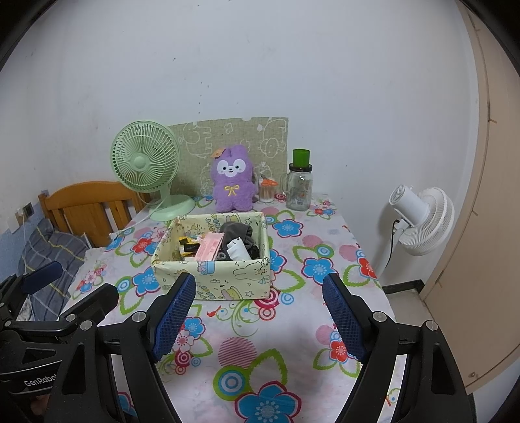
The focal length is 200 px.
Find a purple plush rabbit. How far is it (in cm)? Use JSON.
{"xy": [231, 170], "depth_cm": 60.9}
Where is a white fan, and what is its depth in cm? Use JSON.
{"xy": [426, 212], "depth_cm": 54.4}
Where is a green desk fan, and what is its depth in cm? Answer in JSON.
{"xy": [145, 157], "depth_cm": 45.3}
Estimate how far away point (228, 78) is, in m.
0.534
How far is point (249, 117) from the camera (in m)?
0.610
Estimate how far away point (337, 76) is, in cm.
51.5
